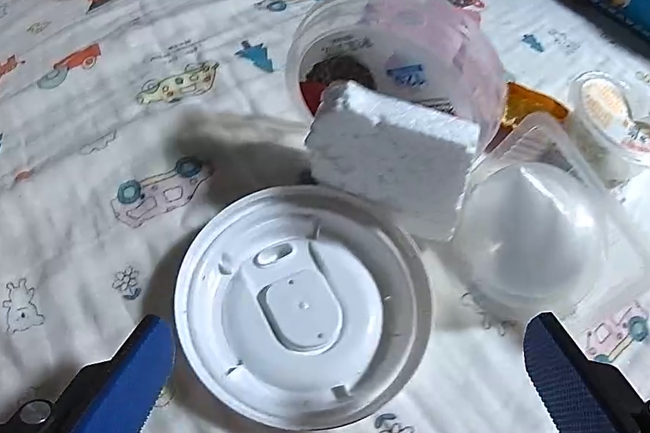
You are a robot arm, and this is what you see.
> What's the camera depth reading for the white round plastic lid at 303,298?
(a) 11.6 in
(b) 7.0 in
(b)
> The white round plastic lid at 303,298 — how wide is it in reality?
(a) 7.6 in
(b) 2.1 in
(c) 1.1 in
(d) 4.0 in
(d)
